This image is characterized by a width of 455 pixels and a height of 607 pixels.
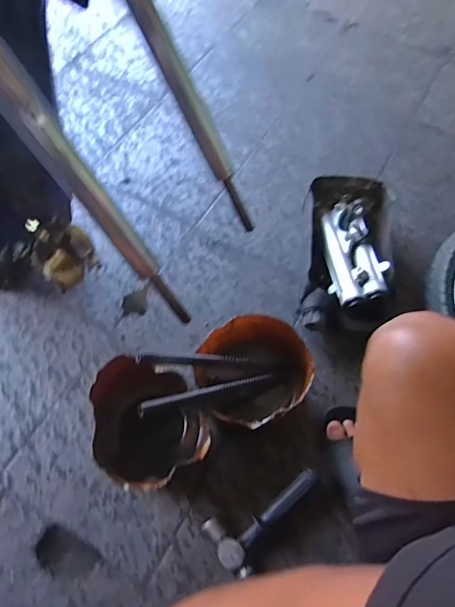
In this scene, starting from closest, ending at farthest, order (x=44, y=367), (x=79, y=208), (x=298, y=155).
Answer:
(x=44, y=367), (x=79, y=208), (x=298, y=155)

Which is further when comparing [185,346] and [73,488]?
[185,346]

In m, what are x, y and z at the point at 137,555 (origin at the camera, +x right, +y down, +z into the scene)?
(-0.140, 0.391, 0.655)

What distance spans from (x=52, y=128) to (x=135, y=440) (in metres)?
0.487

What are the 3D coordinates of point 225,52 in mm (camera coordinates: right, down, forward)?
(-4, -713, 1199)

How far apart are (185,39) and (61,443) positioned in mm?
1121

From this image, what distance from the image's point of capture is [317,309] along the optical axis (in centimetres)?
75.5

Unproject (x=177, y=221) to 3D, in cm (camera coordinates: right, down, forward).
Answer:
(-11.1, -18.2, 93.6)

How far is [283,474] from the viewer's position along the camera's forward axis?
0.718 meters

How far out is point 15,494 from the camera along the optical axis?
2.269 feet

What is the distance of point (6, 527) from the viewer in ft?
2.195

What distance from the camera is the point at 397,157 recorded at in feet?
3.431

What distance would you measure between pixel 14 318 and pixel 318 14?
1.226 meters

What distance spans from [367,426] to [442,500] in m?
0.079

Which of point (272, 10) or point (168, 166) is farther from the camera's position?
point (272, 10)

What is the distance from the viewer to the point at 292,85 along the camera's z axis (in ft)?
3.759

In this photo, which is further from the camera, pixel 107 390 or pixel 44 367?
pixel 44 367

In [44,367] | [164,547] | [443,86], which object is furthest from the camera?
[443,86]

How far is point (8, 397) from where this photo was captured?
0.755 m

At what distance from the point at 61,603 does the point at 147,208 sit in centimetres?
74.0

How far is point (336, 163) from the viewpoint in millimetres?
1023

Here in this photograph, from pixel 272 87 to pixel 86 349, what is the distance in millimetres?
847

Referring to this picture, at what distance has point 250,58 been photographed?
119.8cm
